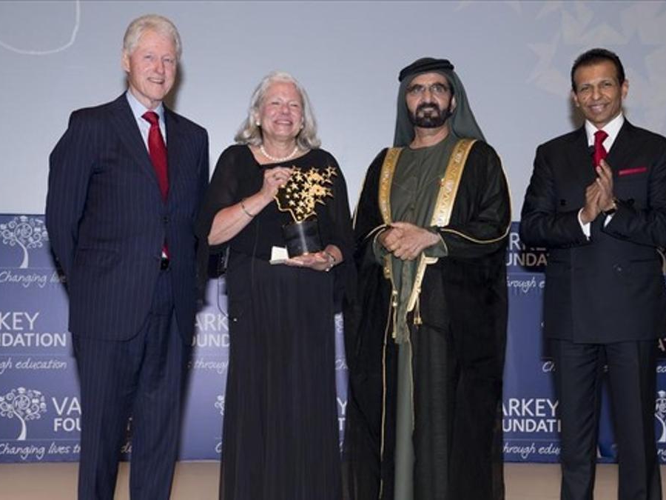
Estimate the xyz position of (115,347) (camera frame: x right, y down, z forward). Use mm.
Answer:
(-773, 347, 3421)

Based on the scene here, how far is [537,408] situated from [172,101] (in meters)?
2.99

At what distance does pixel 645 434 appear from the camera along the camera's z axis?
3738 millimetres

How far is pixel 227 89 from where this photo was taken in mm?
6161

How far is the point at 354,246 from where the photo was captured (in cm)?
385

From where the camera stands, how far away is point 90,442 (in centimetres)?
345

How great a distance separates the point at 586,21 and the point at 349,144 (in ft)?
5.62

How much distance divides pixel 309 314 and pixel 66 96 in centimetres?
308

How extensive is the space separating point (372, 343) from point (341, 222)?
0.54 meters

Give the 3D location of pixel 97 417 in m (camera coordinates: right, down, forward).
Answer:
(-0.84, 0.60, 3.44)

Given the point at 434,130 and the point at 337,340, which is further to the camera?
the point at 337,340

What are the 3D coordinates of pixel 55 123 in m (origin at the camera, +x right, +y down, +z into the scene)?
(-1.74, -0.79, 6.06)

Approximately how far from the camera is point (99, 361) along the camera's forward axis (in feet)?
11.2

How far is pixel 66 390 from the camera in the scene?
580cm

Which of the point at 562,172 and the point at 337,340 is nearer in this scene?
the point at 562,172

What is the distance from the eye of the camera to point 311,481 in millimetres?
3688

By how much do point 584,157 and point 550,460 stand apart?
103 inches

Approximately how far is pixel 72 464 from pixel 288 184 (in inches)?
116

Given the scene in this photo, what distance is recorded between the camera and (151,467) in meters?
3.53

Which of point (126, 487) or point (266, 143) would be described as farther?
point (126, 487)

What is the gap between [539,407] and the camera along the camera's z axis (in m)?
5.91
